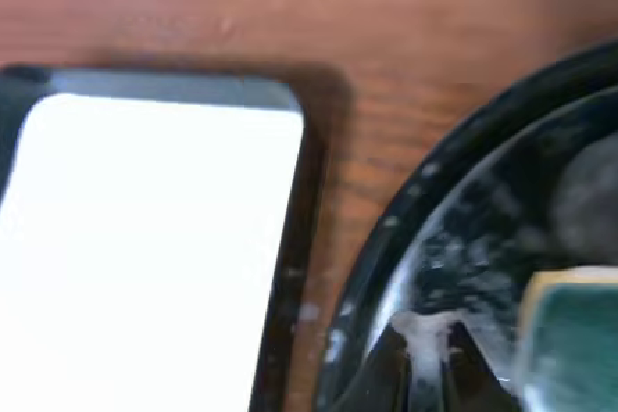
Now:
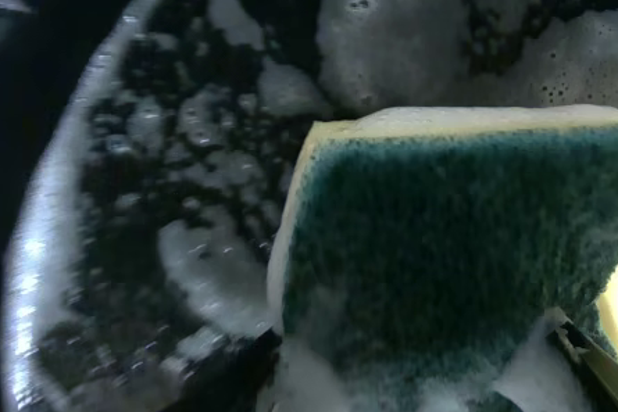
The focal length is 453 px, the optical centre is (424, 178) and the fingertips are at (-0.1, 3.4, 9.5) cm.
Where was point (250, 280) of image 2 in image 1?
[501, 349]
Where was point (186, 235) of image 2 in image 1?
[467, 316]
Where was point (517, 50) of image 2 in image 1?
out of view
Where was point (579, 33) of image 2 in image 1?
out of view
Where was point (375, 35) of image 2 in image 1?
[585, 212]
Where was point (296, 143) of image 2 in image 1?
[531, 269]
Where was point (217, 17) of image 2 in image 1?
[496, 197]
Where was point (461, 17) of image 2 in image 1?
out of view
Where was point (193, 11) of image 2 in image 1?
[484, 194]
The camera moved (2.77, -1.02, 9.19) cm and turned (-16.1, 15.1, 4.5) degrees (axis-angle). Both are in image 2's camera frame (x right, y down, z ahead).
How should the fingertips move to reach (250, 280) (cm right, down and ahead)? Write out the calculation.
Match in image 1: (501, 349)
Lens distortion: small
With the camera's turn undone = (501, 349) rotated by (16.1, -15.1, -4.5) degrees = (387, 211)
Disparity in x = 387 - 250 = 137 px
Pixels from centre = 387 - 424 = -37 px
Depth = (focal length * move right - pixels from centre * move ahead) / disparity = (453 * 2.77 - (-37) * 9.19) / 137 = (1254.81 - (-340.03)) / 137 = 1594.84 / 137 = 11.6 cm
Right of the camera = (x - centre x) * depth / focal length = (250 - 424) * 11.6 / 453 = -4.5 cm
Down from the camera = (y - centre y) * depth / focal length = (280 - 178) * 11.6 / 453 = 2.6 cm
Offset = (right, down, depth) - fingertips = (-4.5, 2.6, 11.6) - (-0.1, 3.4, 9.5) = (-4.4, -0.8, 2.1) cm
Between the fingers? no
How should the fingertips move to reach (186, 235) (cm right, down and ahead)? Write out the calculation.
Match in image 1: (467, 316)
Lens distortion: small
With the camera's turn undone = (467, 316) rotated by (16.1, -15.1, -4.5) degrees = (352, 186)
Disparity in x = 352 - 186 = 166 px
Pixels from centre = 352 - 424 = -72 px
Depth = (focal length * move right - pixels from centre * move ahead) / disparity = (453 * 2.77 - (-72) * 9.19) / 166 = (1254.81 - (-661.68)) / 166 = 1916.49 / 166 = 11.5 cm
Right of the camera = (x - centre x) * depth / focal length = (186 - 424) * 11.5 / 453 = -6.0 cm
Down from the camera = (y - centre y) * depth / focal length = (235 - 178) * 11.5 / 453 = 1.4 cm
Offset = (right, down, depth) - fingertips = (-6.0, 1.4, 11.5) - (-0.1, 3.4, 9.5) = (-5.9, -2.0, 2.0) cm
Between the fingers? no
